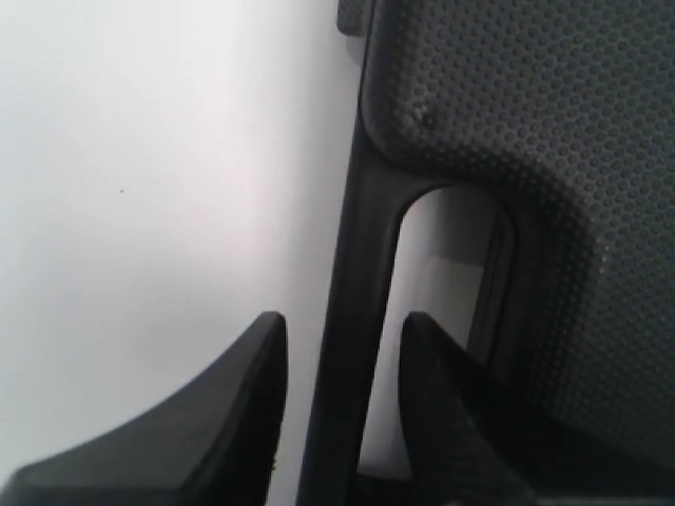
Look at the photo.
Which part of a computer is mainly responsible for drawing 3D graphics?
The graphics processor (GPU)
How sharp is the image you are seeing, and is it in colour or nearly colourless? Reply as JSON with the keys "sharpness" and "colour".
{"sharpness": "somewhat soft", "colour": "nearly colourless"}
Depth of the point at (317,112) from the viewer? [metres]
About 0.156 m
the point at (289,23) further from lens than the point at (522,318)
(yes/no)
Yes
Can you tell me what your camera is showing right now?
Two dark gripper fingers are on either side of a smooth black strip that belongs to a black object with a dimpled surface, seen against a plain white surface.
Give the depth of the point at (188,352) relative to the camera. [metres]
About 0.175 m
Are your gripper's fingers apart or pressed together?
Apart
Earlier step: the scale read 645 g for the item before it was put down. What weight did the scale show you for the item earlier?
The scale showed 645 g.
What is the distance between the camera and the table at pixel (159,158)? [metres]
About 0.163 m
